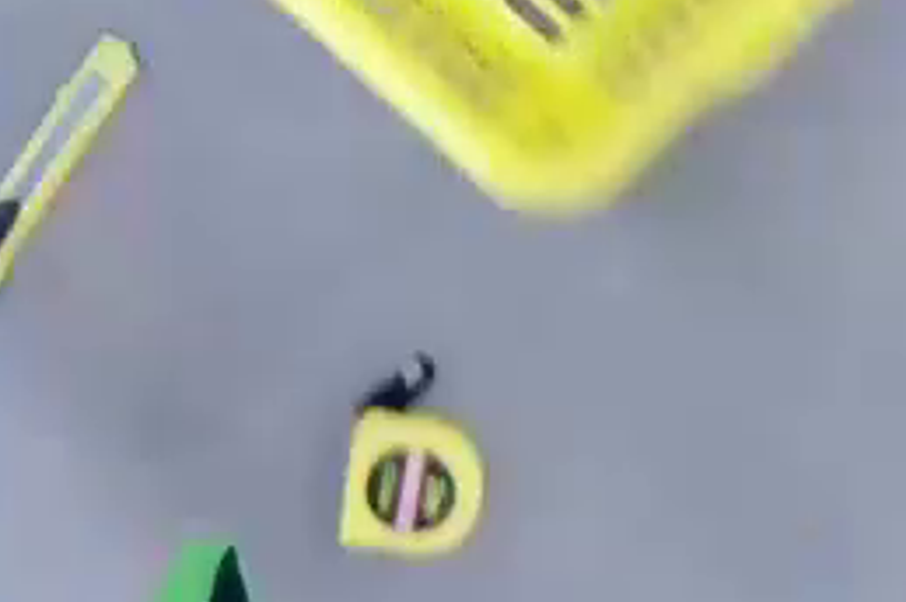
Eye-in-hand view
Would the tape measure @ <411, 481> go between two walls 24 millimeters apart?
No.
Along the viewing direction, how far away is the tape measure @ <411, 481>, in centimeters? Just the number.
55.7
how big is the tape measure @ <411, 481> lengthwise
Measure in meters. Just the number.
0.091
